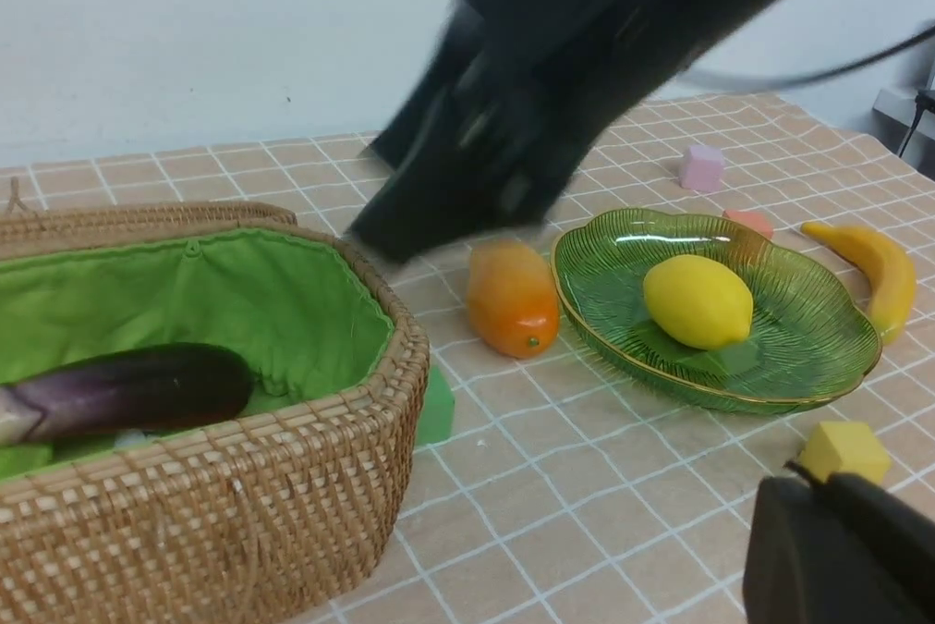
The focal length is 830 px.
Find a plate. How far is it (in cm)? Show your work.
Location: (806, 358)
Edges: (557, 238), (858, 385)
Apparent size = sqrt((858 - 557)^2 + (385 - 238)^2) = 335 px
True size: about 25.2 cm
Distance from the camera = focal length * true size / apparent size = 830 * 25.2 / 335 = 62.4 cm
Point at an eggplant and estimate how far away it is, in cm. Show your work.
Location: (177, 385)
Edges: (79, 361), (87, 434)
Apparent size = sqrt((87 - 79)^2 + (434 - 361)^2) = 73 px
True size: about 3.6 cm
Distance from the camera = focal length * true size / apparent size = 830 * 3.6 / 73 = 40.9 cm
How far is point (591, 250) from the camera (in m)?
0.715
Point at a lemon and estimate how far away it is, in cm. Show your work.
Location: (699, 302)
Edges: (645, 302), (752, 302)
Apparent size = 752 - 645 = 107 px
True size: about 8.1 cm
Distance from the camera = focal length * true size / apparent size = 830 * 8.1 / 107 = 62.8 cm
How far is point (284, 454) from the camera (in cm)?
34.1
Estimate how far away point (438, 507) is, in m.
0.489
